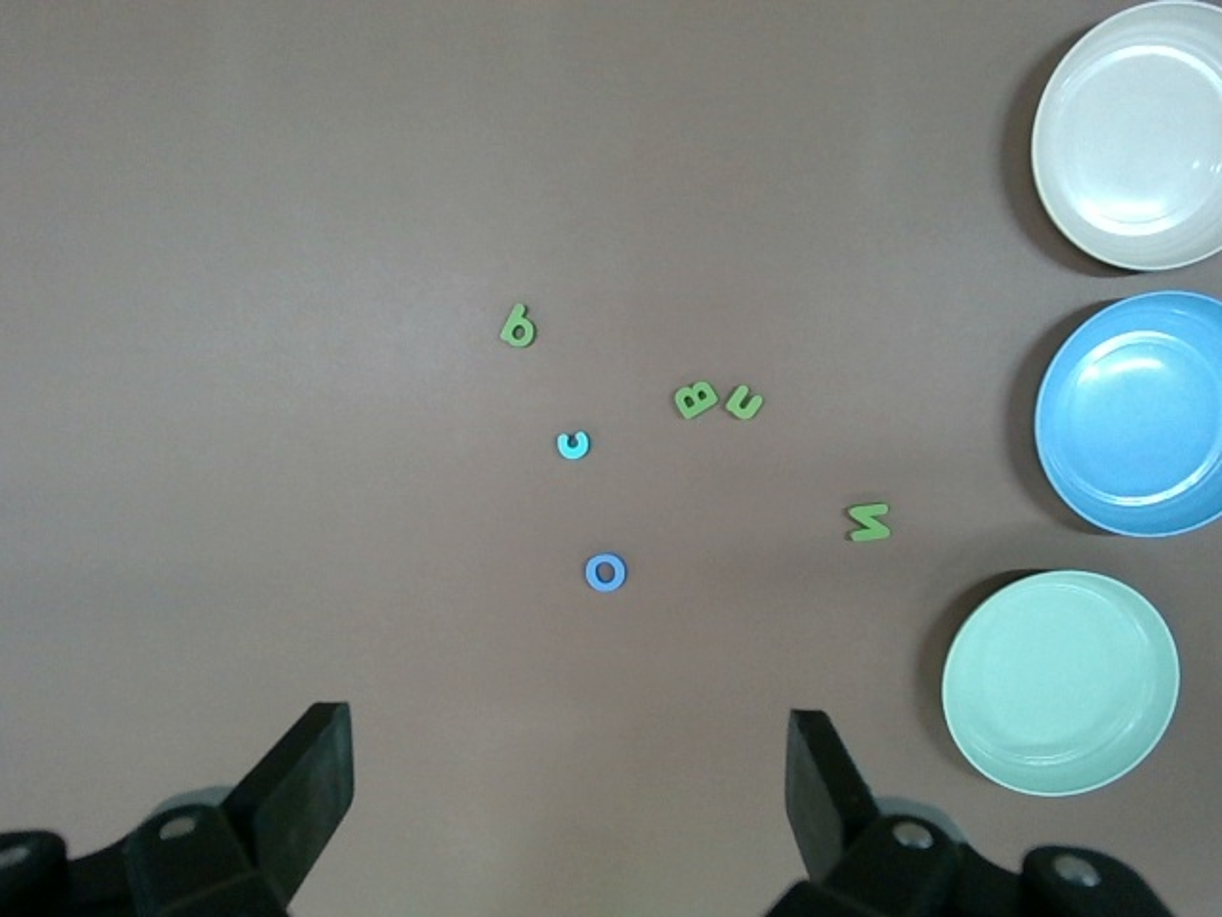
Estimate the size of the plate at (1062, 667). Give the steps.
Real size ≈ 19.0 cm
Opposite edges: (944, 683), (1177, 683)
Size in the image = 1177 − 944 = 233 px
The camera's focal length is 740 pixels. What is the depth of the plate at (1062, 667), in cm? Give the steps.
Distance from the camera = focal length × real size / size in the image = 740 × 19.0 / 233 = 60.3 cm
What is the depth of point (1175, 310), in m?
0.584
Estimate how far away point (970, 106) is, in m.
0.586
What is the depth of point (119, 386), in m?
0.617
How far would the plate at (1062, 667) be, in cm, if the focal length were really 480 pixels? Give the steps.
Distance from the camera = focal length × real size / size in the image = 480 × 19.0 / 233 = 39.1 cm
